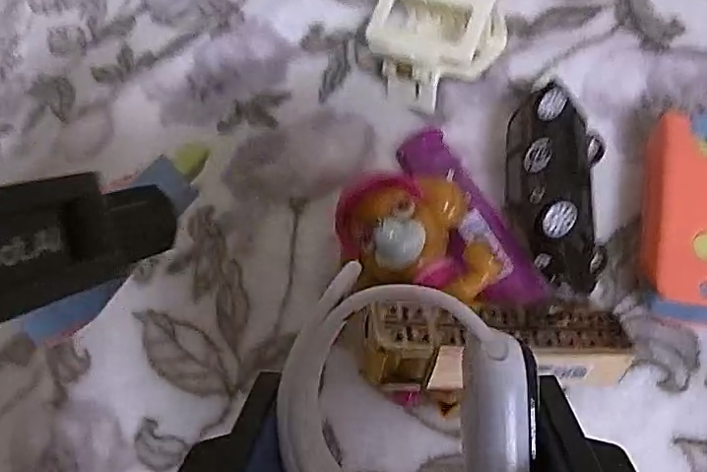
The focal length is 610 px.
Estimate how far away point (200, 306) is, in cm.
23.3
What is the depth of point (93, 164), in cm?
28.6
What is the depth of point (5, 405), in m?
0.238
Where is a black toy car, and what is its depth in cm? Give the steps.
Position in the image: (549, 154)
Endpoints: (505, 190), (591, 189)
Apparent span = sqrt((591 - 505)**2 + (190 - 189)**2) = 86 px
Actual span ~ 2.8 cm
Distance = focal length * actual span / apparent span = 610 * 2.8 / 86 = 19.9 cm
